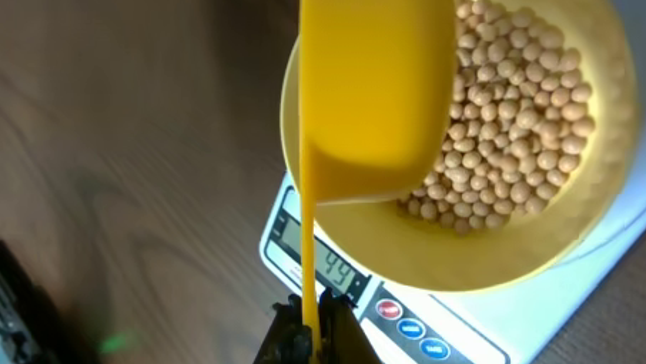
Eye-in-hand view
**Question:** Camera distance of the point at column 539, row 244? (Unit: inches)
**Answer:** About 6.0 inches

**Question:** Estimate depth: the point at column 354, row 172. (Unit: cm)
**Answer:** About 9.0 centimeters

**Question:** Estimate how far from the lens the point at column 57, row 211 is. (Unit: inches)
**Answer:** About 18.1 inches

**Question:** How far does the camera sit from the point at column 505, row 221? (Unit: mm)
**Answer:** About 184 millimeters

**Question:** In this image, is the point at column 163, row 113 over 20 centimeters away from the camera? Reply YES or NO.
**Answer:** YES

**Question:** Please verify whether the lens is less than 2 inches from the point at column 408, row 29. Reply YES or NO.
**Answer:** NO

